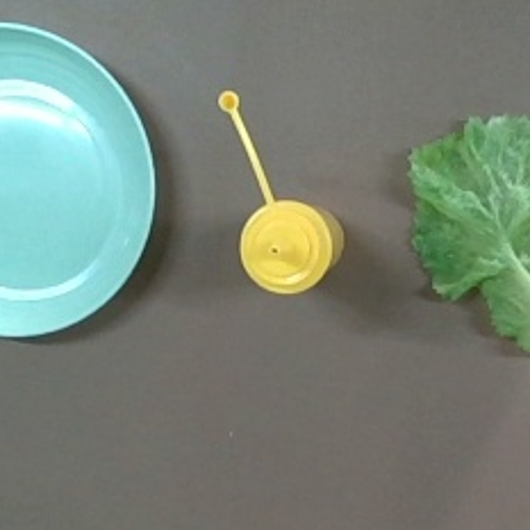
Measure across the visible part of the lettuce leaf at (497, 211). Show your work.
Real size ≈ 14.2 cm
Endpoints: (490, 119), (509, 339)
Size in pixels = √((509 - 490)² + (339 - 119)²) = 221 px
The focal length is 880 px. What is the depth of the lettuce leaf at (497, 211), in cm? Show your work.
Distance = focal length · real size / size in pixels = 880 · 14.2 / 221 = 56.5 cm
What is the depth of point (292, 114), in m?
0.577
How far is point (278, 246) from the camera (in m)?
0.446
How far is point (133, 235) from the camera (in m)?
0.575
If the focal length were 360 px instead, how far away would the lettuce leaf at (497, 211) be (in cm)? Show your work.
Distance = focal length · real size / size in pixels = 360 · 14.2 / 221 = 23.1 cm
